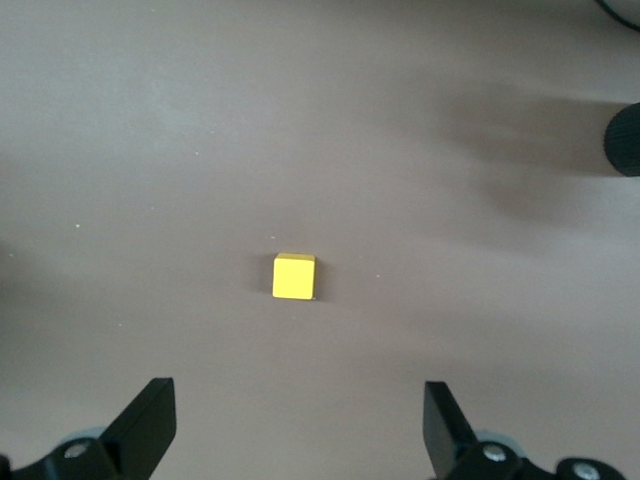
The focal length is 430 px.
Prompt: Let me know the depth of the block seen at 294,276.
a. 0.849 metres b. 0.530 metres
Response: b

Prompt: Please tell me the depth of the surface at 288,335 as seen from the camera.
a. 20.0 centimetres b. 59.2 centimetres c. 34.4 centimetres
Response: b

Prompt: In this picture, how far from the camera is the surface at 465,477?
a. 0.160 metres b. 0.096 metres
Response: b

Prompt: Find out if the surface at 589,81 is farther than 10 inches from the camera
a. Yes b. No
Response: a

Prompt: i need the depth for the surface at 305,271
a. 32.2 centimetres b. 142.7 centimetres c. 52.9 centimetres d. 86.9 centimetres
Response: c

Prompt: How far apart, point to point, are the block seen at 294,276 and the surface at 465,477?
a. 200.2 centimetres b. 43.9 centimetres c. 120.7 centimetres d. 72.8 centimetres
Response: b

